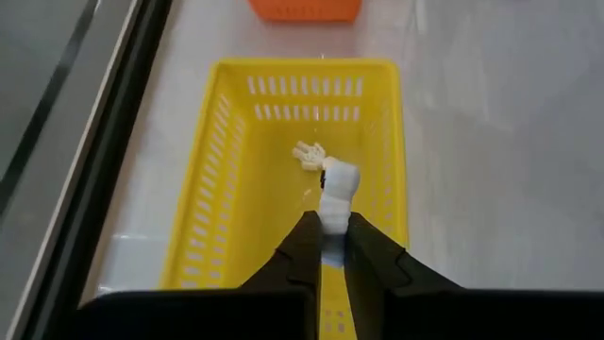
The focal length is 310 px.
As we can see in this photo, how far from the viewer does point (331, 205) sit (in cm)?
10.1

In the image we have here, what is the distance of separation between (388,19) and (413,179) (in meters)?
0.15

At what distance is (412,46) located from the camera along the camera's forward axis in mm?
254

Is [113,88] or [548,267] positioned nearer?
[548,267]

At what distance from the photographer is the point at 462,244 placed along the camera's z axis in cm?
19.3

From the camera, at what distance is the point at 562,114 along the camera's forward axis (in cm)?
22.0

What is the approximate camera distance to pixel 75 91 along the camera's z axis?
10.33 inches

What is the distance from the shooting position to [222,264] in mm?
190

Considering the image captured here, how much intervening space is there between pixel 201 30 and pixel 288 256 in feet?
0.89

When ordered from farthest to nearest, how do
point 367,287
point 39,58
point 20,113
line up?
1. point 39,58
2. point 20,113
3. point 367,287

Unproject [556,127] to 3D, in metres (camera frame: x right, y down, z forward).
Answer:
(0.181, -0.032, 0.217)

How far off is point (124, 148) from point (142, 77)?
2.57 inches

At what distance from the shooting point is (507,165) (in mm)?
210

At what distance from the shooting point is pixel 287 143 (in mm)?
225

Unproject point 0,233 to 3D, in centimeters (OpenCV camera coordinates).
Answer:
(-22.9, 4.6, 22.8)

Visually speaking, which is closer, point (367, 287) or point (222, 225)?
point (367, 287)

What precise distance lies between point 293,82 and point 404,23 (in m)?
0.14

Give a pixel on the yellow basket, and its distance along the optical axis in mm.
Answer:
(226, 170), 202 mm
